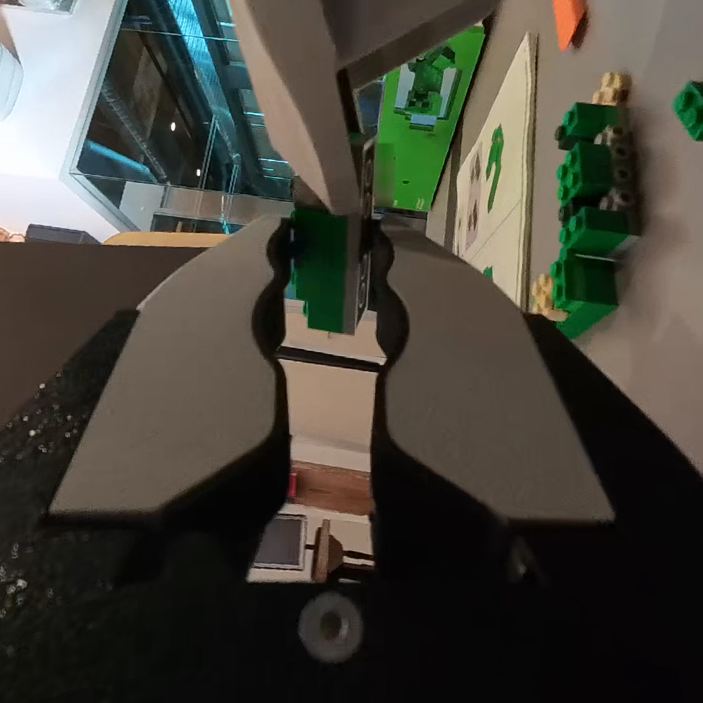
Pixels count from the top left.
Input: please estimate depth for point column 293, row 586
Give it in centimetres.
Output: 5.7 centimetres
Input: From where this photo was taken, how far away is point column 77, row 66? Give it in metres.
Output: 2.764 metres
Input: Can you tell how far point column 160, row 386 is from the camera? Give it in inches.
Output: 3.2 inches
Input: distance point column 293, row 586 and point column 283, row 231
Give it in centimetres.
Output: 7.9 centimetres
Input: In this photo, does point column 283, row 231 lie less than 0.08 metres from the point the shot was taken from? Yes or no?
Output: No
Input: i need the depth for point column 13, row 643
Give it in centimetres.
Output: 5.5 centimetres
